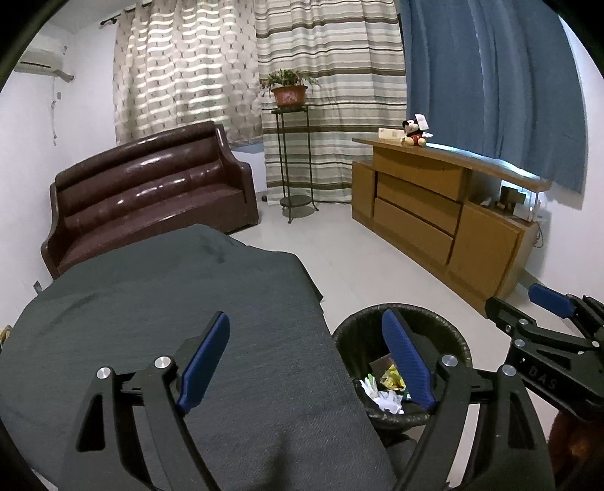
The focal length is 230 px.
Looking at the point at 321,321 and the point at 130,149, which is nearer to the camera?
the point at 321,321

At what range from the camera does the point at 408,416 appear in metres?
0.225

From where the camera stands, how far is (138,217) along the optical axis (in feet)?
4.676

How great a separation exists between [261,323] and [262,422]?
121 millimetres

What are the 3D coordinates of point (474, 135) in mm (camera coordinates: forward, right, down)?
(1002, 1037, -733)

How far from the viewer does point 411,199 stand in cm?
118.2

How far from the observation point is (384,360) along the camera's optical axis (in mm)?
384

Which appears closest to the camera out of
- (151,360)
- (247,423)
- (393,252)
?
(247,423)

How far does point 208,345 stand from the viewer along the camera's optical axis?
0.268ft

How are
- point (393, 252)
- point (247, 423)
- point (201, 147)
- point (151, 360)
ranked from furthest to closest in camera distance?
point (201, 147) → point (393, 252) → point (151, 360) → point (247, 423)

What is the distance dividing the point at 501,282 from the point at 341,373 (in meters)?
1.000

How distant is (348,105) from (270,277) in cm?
187.6

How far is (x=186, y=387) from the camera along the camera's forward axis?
60 mm

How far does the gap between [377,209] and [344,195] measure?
671 mm

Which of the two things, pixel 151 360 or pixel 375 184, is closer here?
pixel 151 360

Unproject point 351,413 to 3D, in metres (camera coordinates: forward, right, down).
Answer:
(0.165, 0.040, 0.137)

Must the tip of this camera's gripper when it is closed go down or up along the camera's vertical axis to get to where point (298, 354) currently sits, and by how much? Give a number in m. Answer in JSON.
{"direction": "down", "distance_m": 0.068}

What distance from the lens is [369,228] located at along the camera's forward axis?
5.594 ft

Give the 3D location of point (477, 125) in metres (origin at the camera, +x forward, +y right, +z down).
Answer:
(0.946, 1.040, -0.781)

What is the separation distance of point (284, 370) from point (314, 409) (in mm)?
52

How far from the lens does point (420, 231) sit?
1.185 m

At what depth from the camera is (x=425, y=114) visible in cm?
126.9

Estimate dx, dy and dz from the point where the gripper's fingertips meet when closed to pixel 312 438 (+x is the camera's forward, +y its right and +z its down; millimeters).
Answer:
(16, 6, 116)

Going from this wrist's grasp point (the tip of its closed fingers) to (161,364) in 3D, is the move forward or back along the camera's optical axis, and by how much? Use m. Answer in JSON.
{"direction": "back", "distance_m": 0.066}

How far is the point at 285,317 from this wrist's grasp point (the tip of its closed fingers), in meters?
0.147

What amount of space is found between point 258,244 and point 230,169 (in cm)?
72.5
